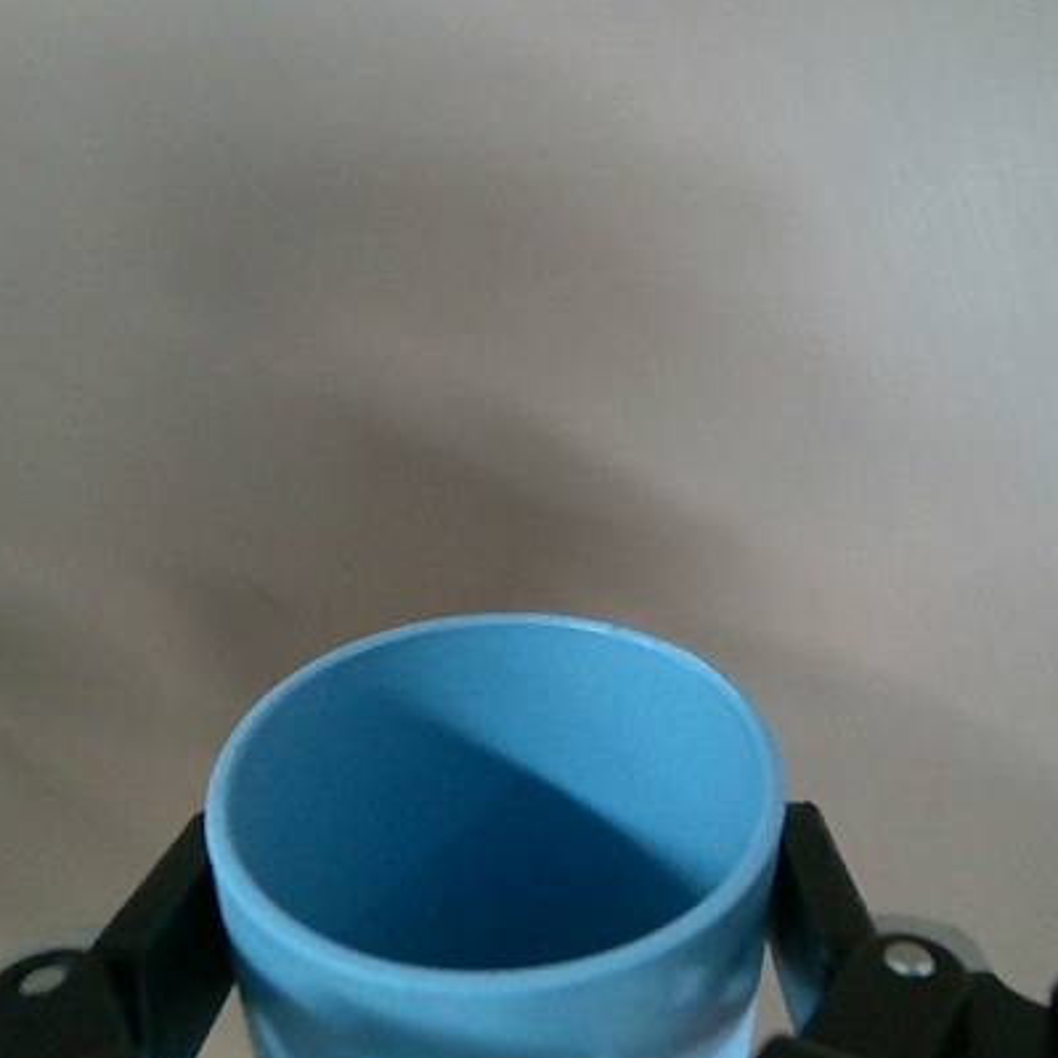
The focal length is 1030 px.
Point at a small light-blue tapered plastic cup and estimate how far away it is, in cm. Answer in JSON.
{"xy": [497, 831], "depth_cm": 17.8}
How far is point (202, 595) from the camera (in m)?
0.248
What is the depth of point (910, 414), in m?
0.217
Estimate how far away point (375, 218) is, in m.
0.220
